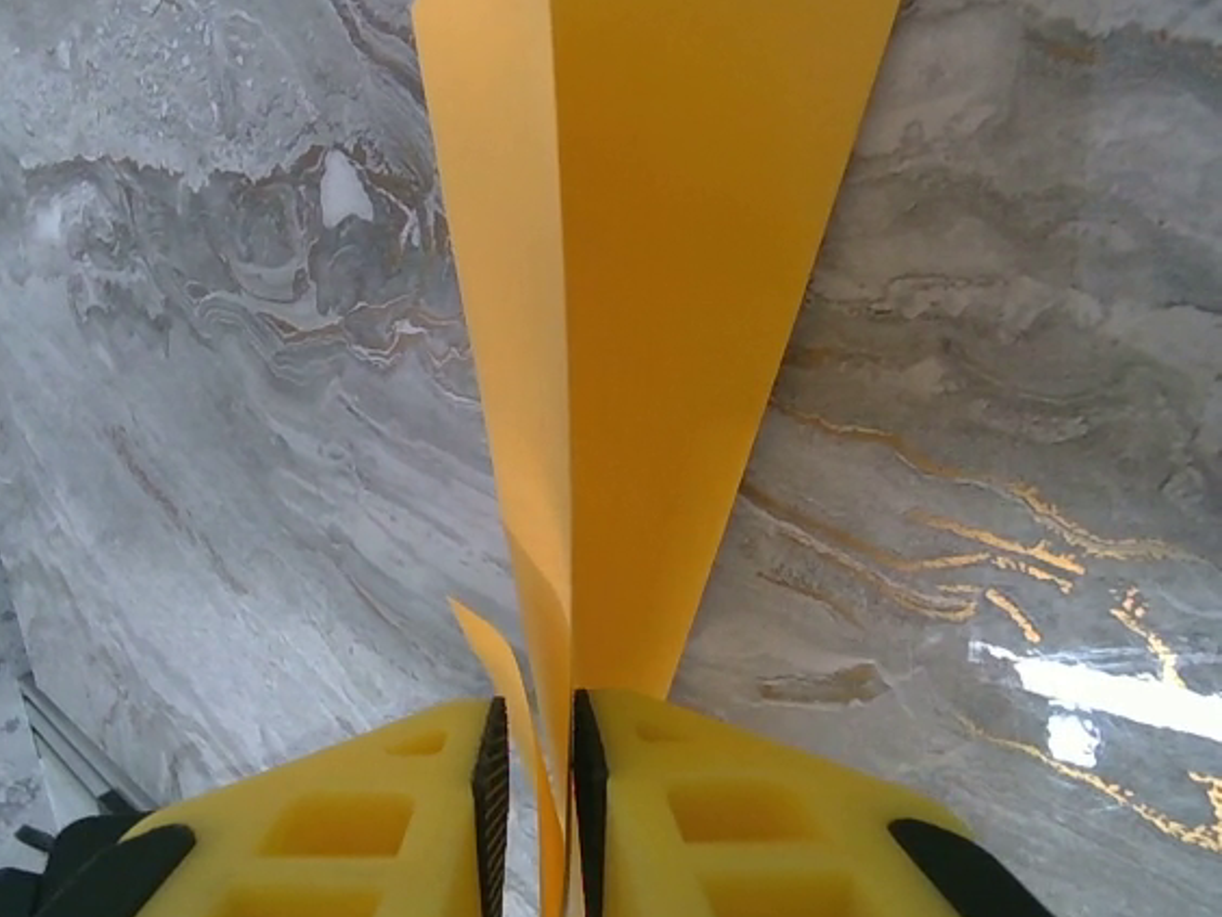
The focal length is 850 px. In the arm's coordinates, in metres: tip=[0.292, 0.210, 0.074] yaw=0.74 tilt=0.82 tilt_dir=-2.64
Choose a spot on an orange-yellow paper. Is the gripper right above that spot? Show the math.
Orange-yellow paper: pixel (646, 96)
Going straight down, the gripper lands at: (816, 558)
Error right in the picture: about -0.027 m
Error up in the picture: about 0.071 m
Picture right, in the arm's axes = (cos(yaw), sin(yaw)) = (cos(0.74), sin(0.74)) = (0.738, 0.674)
Picture up, in the arm's axes = (-sin(yaw), cos(yaw)) = (-0.674, 0.738)
Move = error right * picture right + error up * picture up = -0.027 * (0.738, 0.674) + 0.071 * (-0.674, 0.738) = (-0.068, 0.034) m
New position = tip + move = (0.292, 0.210) + (-0.068, 0.034) = (0.224, 0.244) m
Length of the move = sqrt((-0.068)^2 + 0.034^2) = 0.076 m
Lined up (within 0.02 m)? 0.076 >= 0.02, so no
